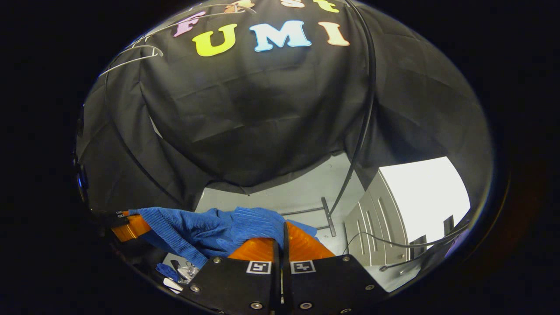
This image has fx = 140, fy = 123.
i need the depth for the spot at pixel (377, 101)
A) 72.8 centimetres
B) 119.8 centimetres

A

Distance of the spot at pixel (209, 169) from the lens?
A) 144.9 centimetres
B) 51.2 centimetres
C) 72.4 centimetres
D) 102.4 centimetres

D

Distance from the spot at pixel (365, 184) to the spot at pixel (290, 99)?
A) 192.7 centimetres
B) 90.2 centimetres
C) 411.9 centimetres

B

Say the depth of the spot at pixel (271, 98).
A) 115.4 centimetres
B) 76.4 centimetres

B

So is the spot at pixel (290, 159) further from the camera than 200 centimetres, would you say?
A) No
B) Yes

A

Distance of the spot at pixel (365, 184) from the lens?
A) 165.4 centimetres
B) 95.7 centimetres
C) 493.9 centimetres
D) 285.8 centimetres

B

Camera-to-spot at pixel (235, 167) range?
A) 212.0 centimetres
B) 420.6 centimetres
C) 834.6 centimetres
D) 106.9 centimetres

D

